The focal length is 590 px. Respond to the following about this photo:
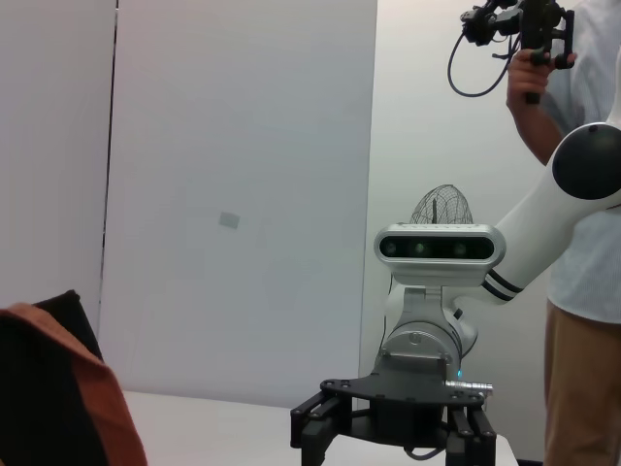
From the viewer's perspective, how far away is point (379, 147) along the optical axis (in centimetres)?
232.2

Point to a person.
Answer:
(582,243)

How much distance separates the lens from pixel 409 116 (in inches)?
90.24

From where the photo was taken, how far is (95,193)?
0.852 m

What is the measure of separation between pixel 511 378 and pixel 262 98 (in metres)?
1.697

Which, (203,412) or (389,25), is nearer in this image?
(203,412)

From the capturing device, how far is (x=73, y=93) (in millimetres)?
789

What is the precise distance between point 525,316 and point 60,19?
6.074 feet

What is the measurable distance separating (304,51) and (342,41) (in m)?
0.054

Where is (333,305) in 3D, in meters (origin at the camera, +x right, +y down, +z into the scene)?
(0.041, 0.098, 0.833)

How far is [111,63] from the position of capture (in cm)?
87.0

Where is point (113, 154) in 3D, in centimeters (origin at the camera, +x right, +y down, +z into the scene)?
(-28.1, -11.9, 87.7)

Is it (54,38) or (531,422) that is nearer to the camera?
(54,38)

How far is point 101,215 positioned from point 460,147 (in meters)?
1.691

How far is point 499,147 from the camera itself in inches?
88.63

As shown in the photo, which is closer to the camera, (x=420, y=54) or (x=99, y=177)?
(x=99, y=177)

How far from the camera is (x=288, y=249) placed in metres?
0.839

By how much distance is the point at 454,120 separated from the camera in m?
2.268
